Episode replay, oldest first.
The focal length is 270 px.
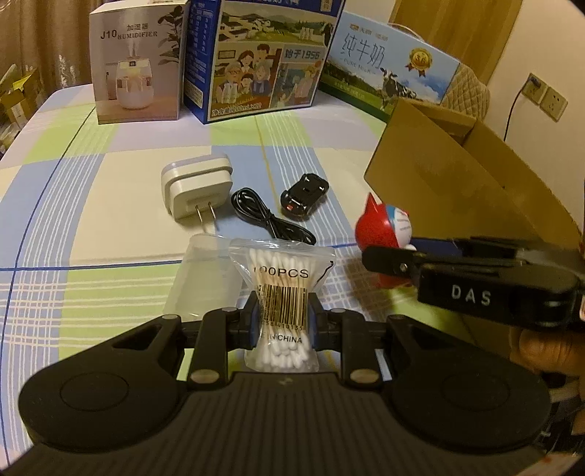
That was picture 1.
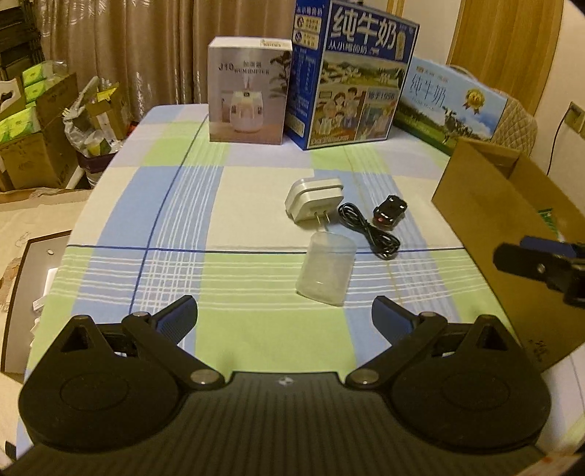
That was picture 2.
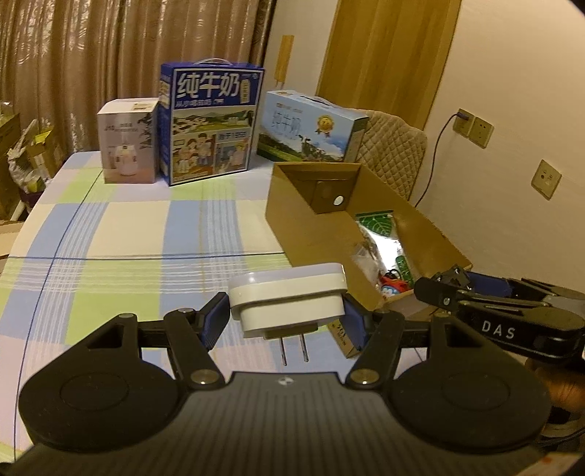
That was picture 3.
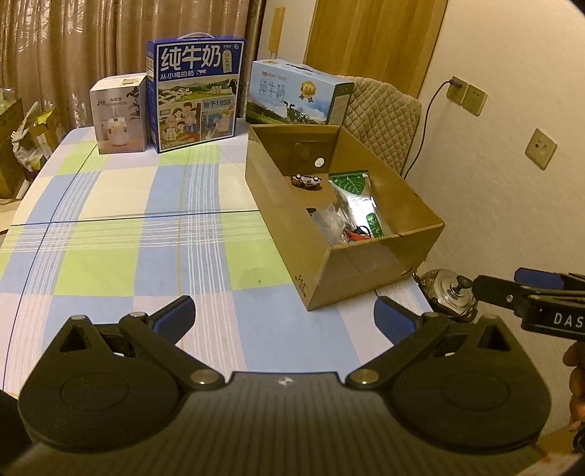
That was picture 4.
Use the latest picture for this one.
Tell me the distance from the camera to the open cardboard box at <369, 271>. 36 cm.
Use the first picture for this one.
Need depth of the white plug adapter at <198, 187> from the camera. 21 cm.
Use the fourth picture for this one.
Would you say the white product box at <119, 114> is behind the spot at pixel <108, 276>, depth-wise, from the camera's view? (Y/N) Y.
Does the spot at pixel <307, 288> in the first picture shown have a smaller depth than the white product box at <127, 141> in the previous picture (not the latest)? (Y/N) Y.
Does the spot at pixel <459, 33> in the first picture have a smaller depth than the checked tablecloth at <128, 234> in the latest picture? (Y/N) N.
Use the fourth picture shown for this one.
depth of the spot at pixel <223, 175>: 58 cm.
